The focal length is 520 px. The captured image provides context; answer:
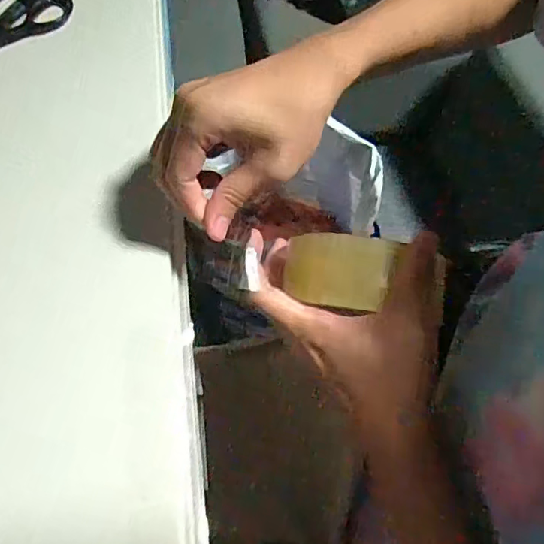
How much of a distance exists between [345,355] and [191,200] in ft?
0.447

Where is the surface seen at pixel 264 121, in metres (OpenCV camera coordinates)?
(-0.005, -0.087, 0.292)

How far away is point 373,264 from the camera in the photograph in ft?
1.135

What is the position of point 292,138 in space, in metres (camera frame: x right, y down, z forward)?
(0.012, -0.079, 0.302)

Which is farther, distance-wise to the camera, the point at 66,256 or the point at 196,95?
the point at 66,256

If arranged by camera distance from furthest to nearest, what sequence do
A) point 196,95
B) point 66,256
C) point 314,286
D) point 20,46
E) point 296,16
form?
1. point 296,16
2. point 66,256
3. point 20,46
4. point 314,286
5. point 196,95

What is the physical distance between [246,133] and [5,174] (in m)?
0.281

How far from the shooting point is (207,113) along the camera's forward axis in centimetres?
27.9

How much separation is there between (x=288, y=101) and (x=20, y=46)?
11.24 inches

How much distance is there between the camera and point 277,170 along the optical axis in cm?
30.6

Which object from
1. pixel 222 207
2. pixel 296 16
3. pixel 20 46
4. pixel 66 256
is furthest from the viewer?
pixel 296 16

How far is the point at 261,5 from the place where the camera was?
1121mm

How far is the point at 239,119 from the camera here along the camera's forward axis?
0.937ft

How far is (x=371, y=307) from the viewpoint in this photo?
342 millimetres

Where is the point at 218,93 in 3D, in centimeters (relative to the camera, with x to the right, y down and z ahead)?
(-3.1, -10.1, 28.4)

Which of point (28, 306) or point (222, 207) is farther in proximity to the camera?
point (28, 306)

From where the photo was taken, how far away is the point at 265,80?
30.0cm

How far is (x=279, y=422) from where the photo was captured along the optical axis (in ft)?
1.678

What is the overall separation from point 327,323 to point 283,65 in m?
0.165

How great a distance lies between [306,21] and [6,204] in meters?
0.942

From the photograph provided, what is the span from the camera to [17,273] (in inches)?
18.21

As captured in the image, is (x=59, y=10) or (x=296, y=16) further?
(x=296, y=16)

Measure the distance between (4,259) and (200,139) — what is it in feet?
0.888
